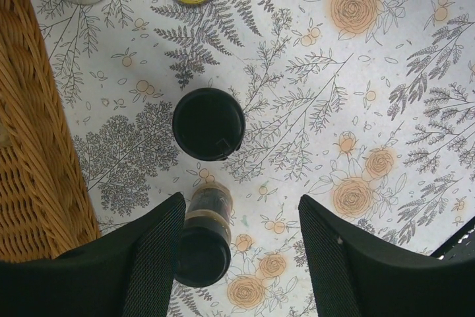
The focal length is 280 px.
[INFO] gripper advance to level with the wicker tray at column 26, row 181: 4 centimeters
[INFO] the wicker tray horizontal side vs hand: Left
